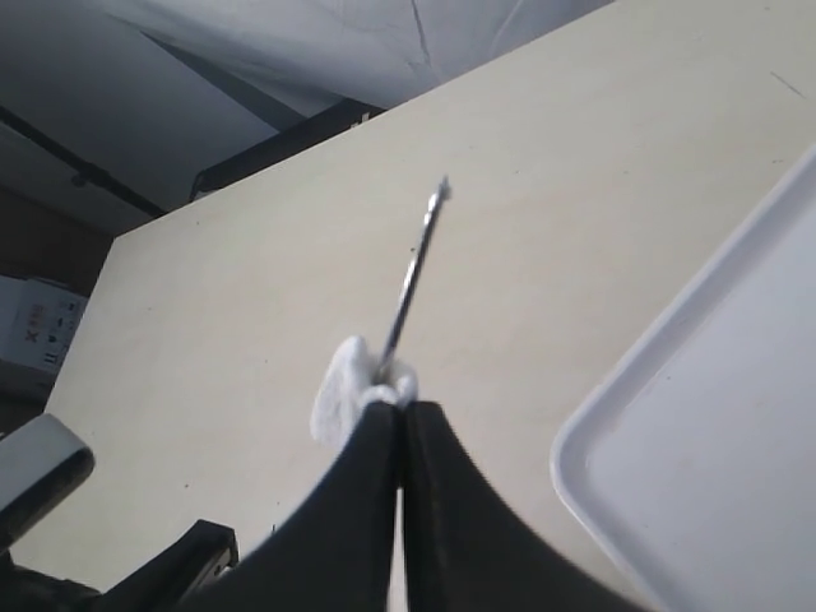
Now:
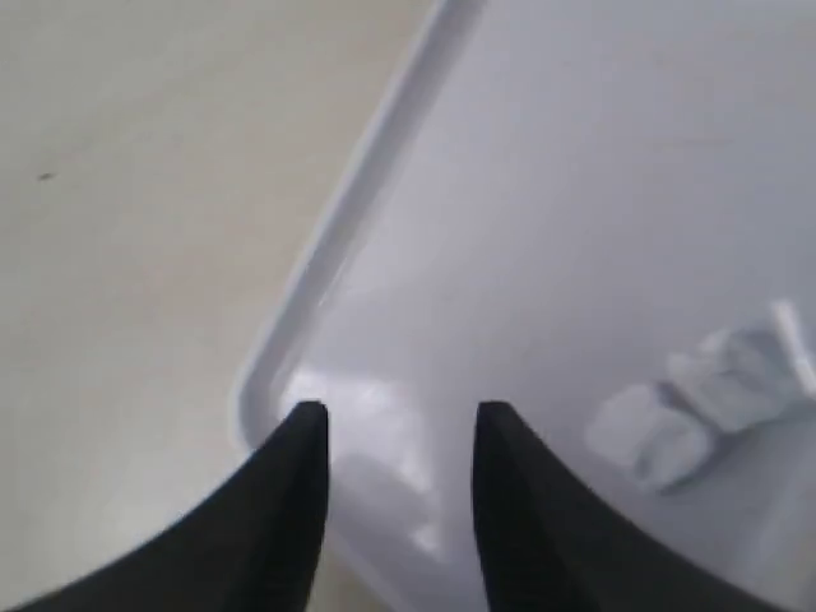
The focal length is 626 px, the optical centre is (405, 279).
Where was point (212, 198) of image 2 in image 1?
[553, 288]
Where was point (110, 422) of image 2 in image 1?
hidden
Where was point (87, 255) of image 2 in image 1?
[441, 312]
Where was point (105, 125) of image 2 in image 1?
[467, 220]
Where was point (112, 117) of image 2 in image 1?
[474, 215]
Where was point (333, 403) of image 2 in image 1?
[648, 464]
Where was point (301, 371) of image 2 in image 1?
[621, 433]
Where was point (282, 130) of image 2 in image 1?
[622, 247]
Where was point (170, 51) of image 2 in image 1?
[529, 174]
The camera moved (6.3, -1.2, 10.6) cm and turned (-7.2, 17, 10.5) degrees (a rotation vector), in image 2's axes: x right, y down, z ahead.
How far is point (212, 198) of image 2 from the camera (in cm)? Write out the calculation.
Same point in image 1: (553, 288)
Lens distortion: small
Corrected for the turn = (553, 288) rotated by (7.2, -17, -10.5) degrees = (358, 200)
Shift in x = 358 - 212 = 146 px
Pixels from centre = 358 - 405 = -47 px
Depth = (focal length * move right - pixels from centre * move ahead) / shift = (626 * 6.3 - (-47) * 10.6) / 146 = (3943.8 - (-498.2)) / 146 = 4442 / 146 = 30.4 cm
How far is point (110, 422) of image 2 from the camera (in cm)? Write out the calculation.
Same point in image 1: hidden, so can't triangulate
Estimated depth ~ 31.3 cm
